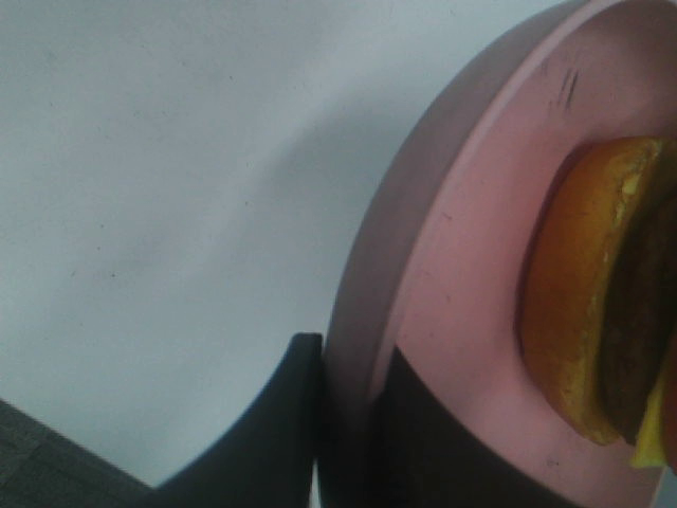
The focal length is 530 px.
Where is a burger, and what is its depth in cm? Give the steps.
Location: (587, 307)
Endpoints: (596, 144), (596, 442)
Span in the image = 442 - 144 = 298 px
Actual span ~ 8.5 cm
Depth = focal length * actual span / span in the image = 530 * 8.5 / 298 = 15.1 cm
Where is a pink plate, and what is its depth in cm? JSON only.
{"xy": [465, 243], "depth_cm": 13.7}
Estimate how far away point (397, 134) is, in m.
0.342
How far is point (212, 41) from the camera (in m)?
0.259
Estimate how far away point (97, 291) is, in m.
0.247
